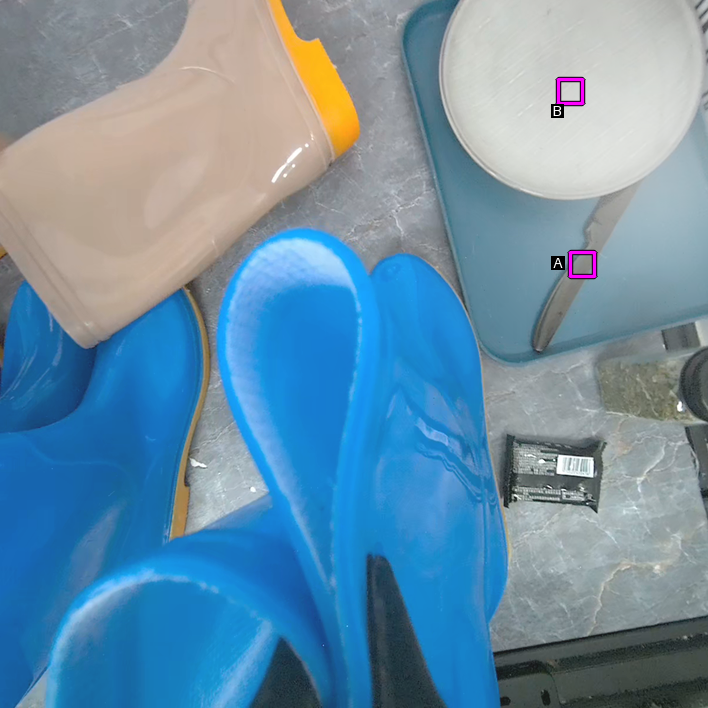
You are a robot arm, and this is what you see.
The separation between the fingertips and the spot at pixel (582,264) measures 13.0 inches.
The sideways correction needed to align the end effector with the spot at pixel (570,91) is 7.3 inches to the right.
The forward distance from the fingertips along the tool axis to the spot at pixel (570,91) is 12.9 inches.
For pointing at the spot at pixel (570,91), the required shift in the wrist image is up.
